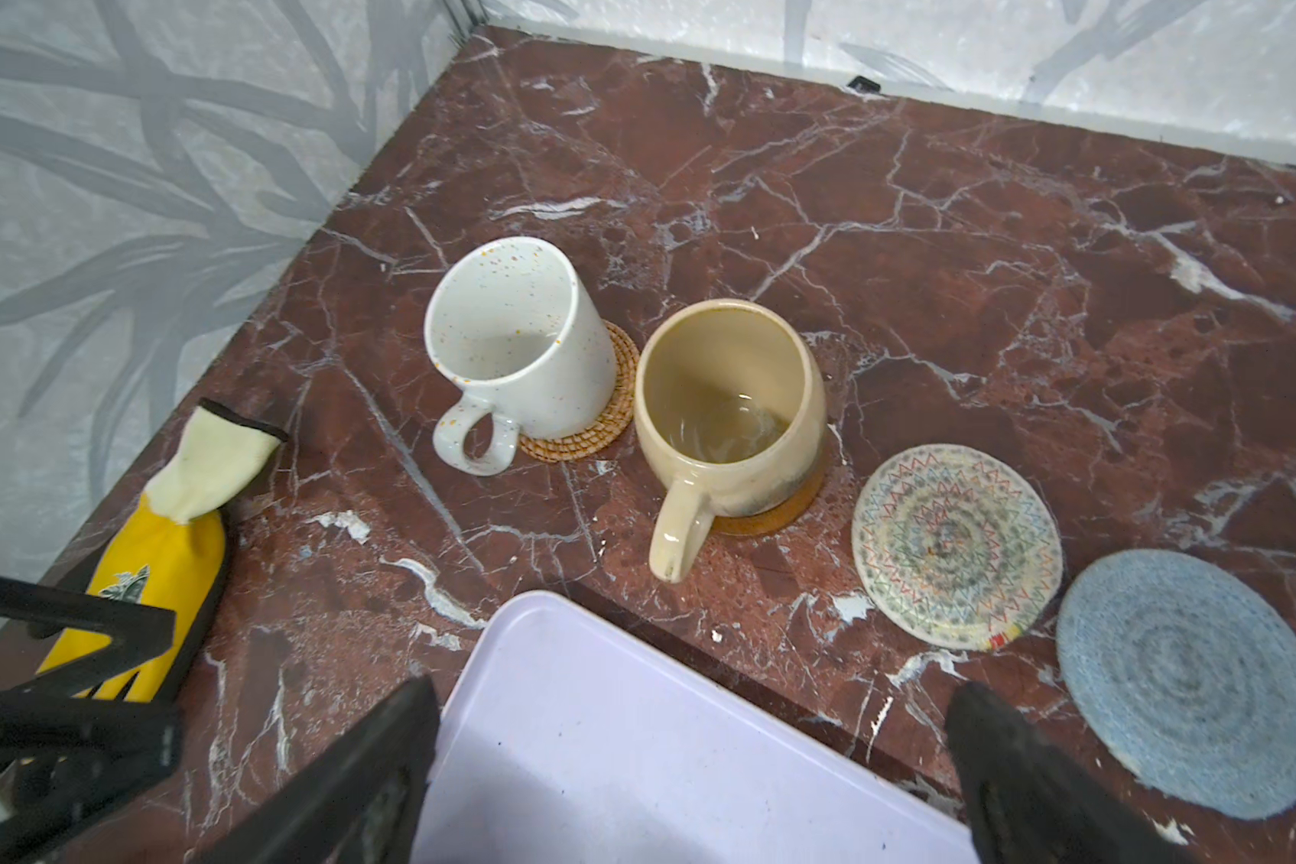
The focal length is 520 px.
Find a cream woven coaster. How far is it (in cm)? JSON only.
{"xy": [953, 540], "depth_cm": 28.7}
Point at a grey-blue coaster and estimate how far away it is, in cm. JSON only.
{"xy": [1190, 682], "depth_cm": 24.6}
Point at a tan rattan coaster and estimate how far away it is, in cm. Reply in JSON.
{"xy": [603, 427], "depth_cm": 35.2}
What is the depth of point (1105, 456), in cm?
29.6
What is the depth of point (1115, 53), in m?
0.373
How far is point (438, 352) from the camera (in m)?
0.284
